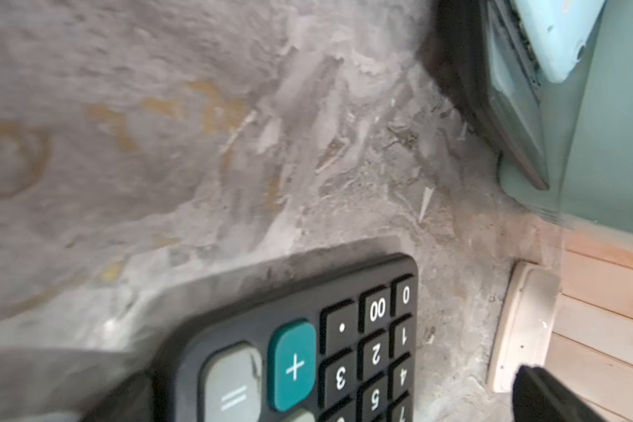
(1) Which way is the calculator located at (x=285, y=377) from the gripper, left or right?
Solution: left
